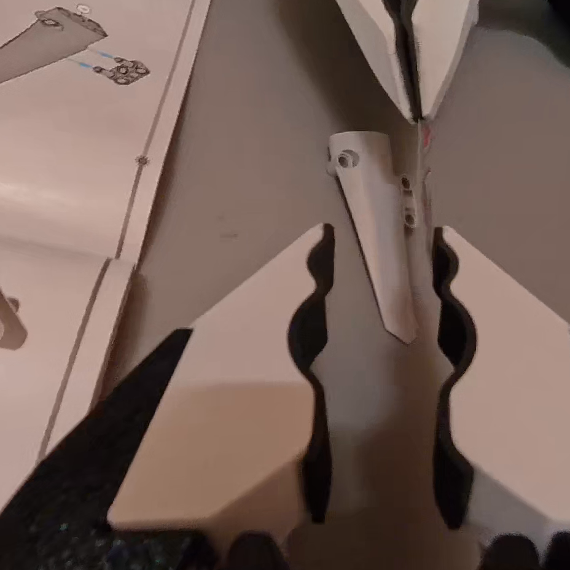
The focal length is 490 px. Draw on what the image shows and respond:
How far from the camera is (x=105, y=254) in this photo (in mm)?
159

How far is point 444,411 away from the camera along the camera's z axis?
0.076 metres

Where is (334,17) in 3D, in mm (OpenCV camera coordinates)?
(28, -132, 245)

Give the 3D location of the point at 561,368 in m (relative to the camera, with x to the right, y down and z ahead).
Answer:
(0.049, 0.015, 0.078)

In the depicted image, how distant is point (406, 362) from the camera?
0.576 feet

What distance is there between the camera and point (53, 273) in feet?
0.450

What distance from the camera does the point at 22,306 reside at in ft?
0.428

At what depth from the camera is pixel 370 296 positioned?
0.603ft

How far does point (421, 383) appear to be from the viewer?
0.568ft

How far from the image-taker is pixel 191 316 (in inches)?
6.39

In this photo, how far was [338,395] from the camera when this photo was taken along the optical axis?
0.163 m
